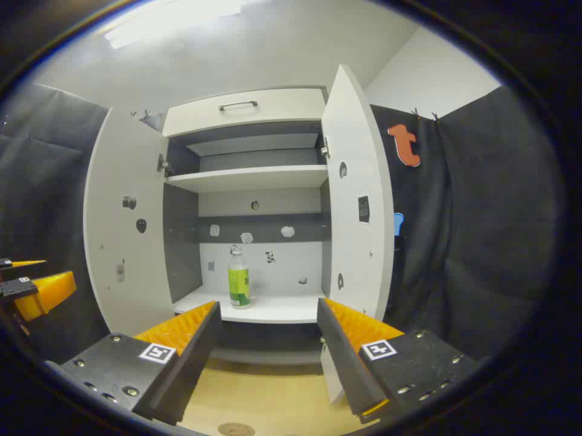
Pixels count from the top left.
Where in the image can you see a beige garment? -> No beige garment in view
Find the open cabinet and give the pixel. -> column 248, row 112
